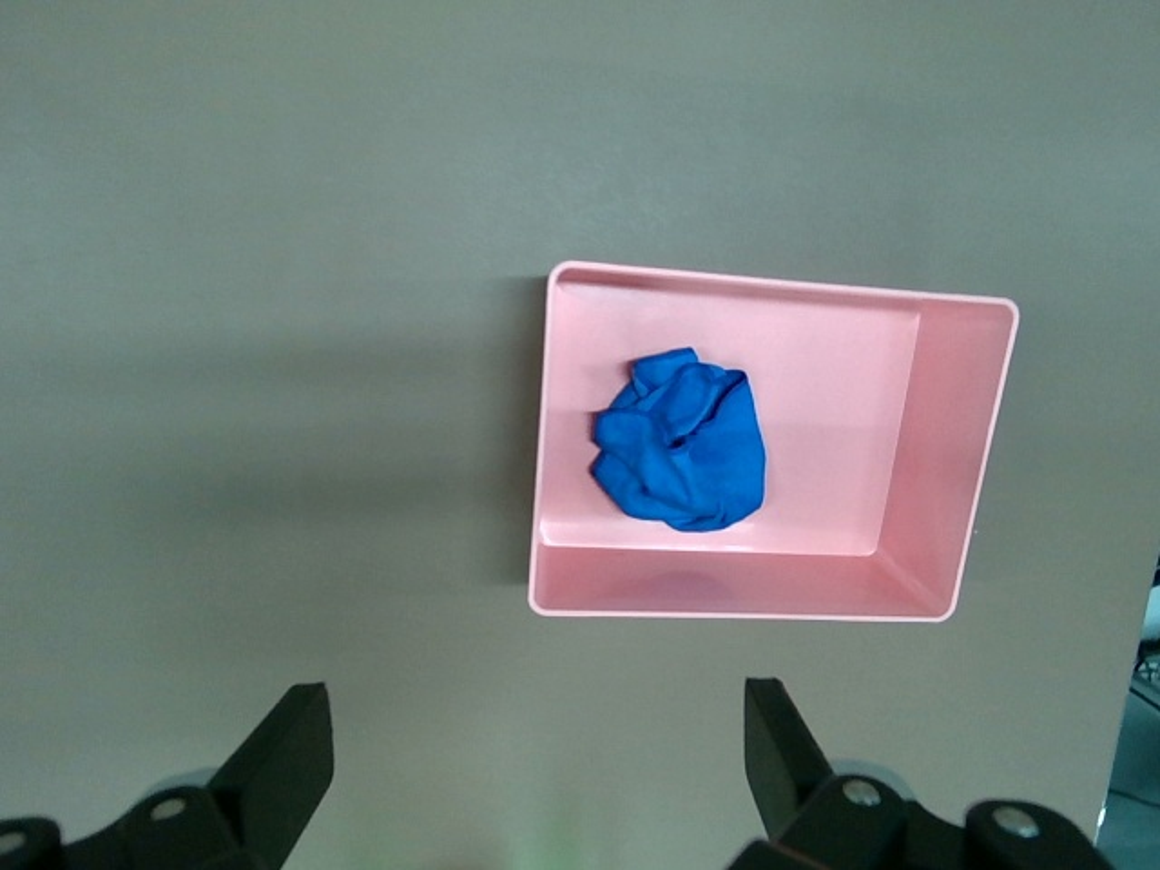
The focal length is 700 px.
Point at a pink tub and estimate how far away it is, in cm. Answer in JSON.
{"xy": [876, 381], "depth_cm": 57.6}
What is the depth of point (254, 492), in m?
0.547
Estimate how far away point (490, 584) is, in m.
0.589
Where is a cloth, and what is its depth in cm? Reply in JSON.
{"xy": [678, 463], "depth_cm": 54.1}
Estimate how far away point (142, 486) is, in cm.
53.7
